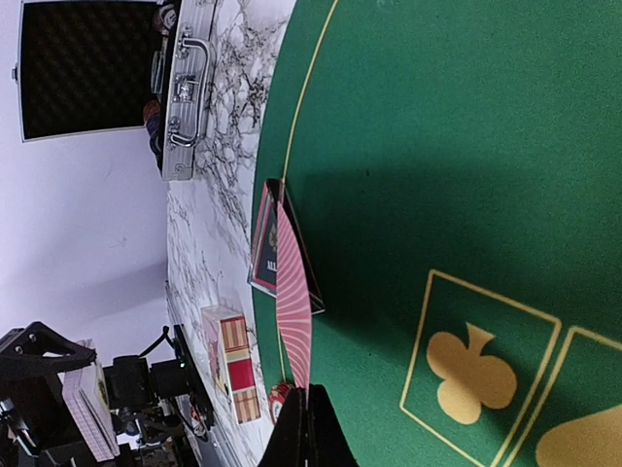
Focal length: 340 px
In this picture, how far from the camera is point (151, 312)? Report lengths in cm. 68 cm
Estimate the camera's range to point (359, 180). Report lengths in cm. 12 cm
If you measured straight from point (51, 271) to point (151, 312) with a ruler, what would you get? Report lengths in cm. 24 cm
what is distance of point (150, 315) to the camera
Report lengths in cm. 68 cm
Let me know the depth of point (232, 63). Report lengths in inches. 9 in
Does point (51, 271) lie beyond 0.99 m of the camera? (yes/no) No
